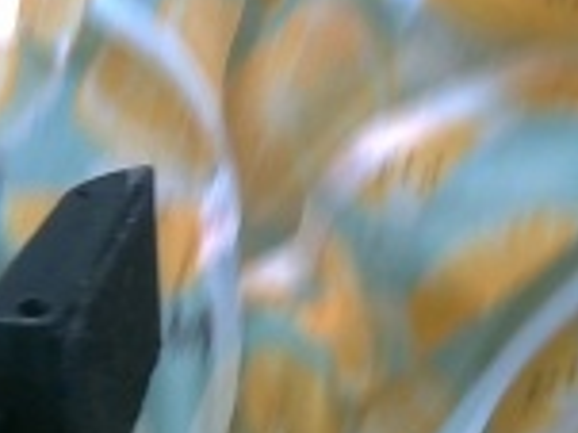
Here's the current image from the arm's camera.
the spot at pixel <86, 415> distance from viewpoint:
7.4 centimeters.
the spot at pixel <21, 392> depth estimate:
7.1 centimeters.
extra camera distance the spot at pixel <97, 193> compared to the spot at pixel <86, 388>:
2.2 centimeters.
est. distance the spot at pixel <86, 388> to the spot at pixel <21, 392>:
0.6 centimeters.
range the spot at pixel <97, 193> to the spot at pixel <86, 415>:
3.0 centimeters.
